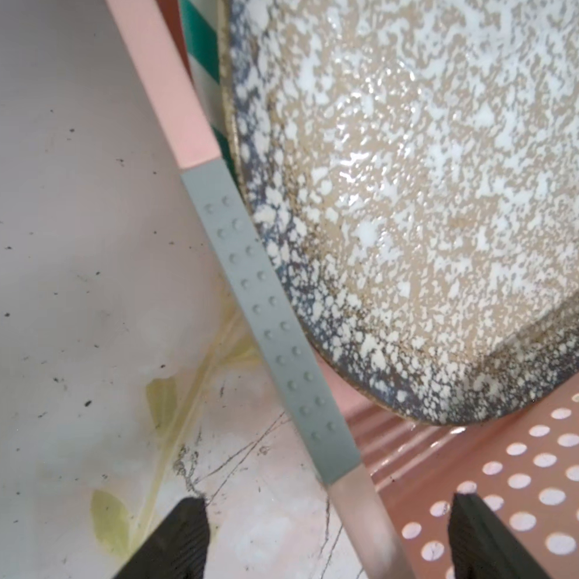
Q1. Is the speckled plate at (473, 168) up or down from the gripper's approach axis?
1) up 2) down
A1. 1) up

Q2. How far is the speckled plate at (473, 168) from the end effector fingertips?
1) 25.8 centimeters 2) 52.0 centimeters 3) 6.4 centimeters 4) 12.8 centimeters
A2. 4) 12.8 centimeters

